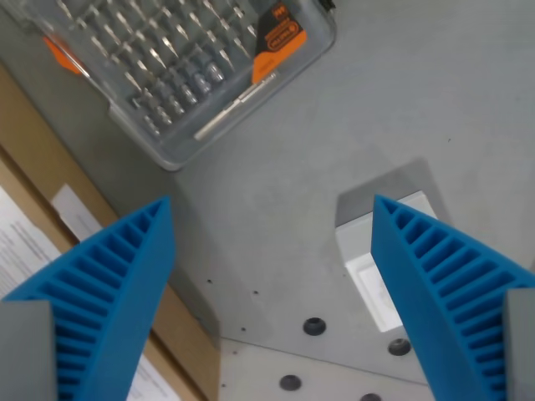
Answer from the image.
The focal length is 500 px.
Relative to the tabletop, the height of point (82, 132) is 0.0 in.
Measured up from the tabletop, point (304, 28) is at 0.8 in.
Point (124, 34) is 0.6 in above the tabletop.
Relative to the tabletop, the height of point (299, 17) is 0.8 in.
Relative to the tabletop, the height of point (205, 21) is 0.7 in.
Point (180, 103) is 0.8 in above the tabletop.
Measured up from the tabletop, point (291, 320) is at 0.0 in.
